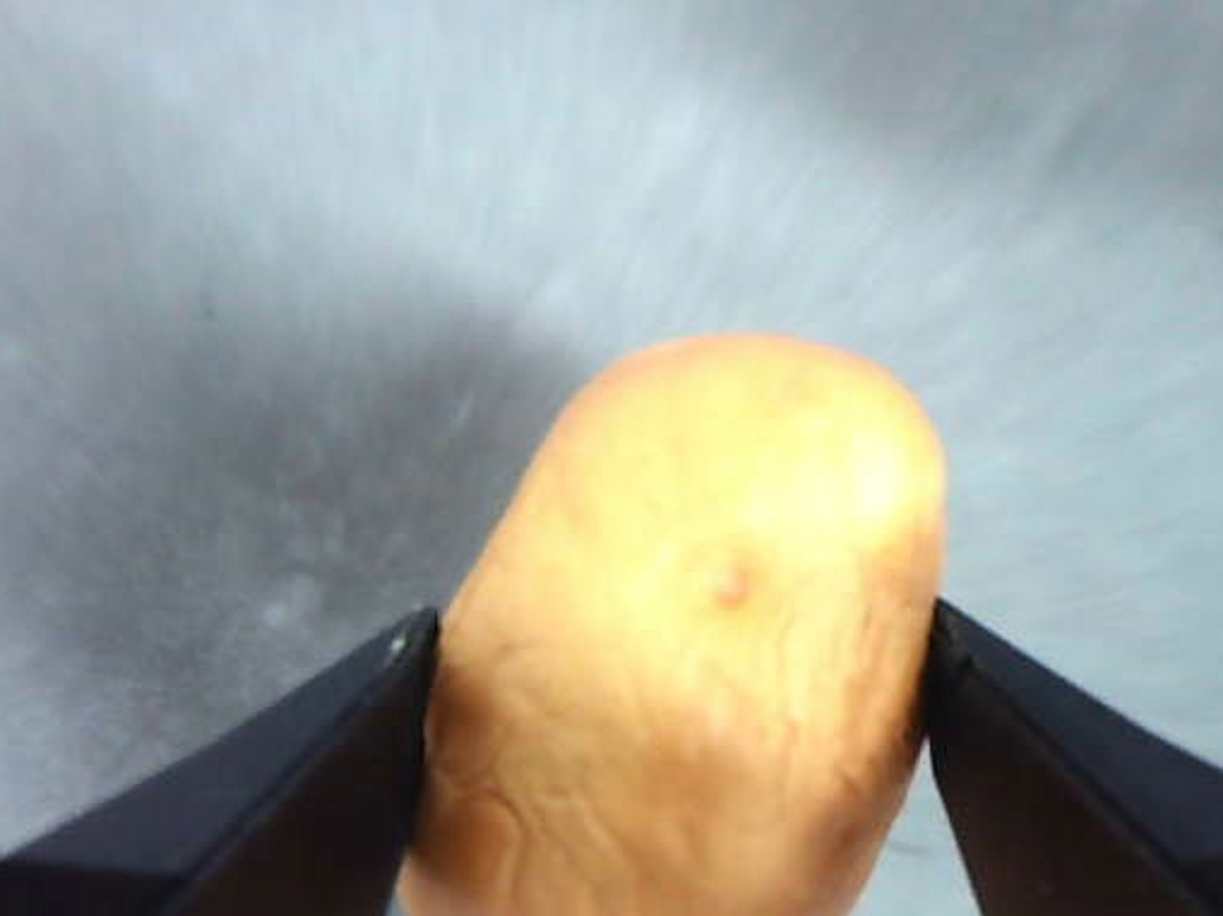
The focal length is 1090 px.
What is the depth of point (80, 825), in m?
0.084
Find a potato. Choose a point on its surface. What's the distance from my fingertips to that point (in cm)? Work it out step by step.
Where the fingertips would meet: at (678, 640), depth ~ 13.3 cm
Potato: at (673, 724), depth ~ 10.2 cm
Forward = object depth - fingertip depth = 10.2 - 13.3 = -3.1 cm
Right of the fingertips ~ 0.0 cm
Down from the fingertips ~ 0.2 cm
Distance = sqrt(forward**2 + right**2 + down**2) = sqrt((-3.1)**2 + 0.0**2 + 0.2**2) = 3.1 cm
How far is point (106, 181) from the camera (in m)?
0.333
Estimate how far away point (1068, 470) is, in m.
0.290
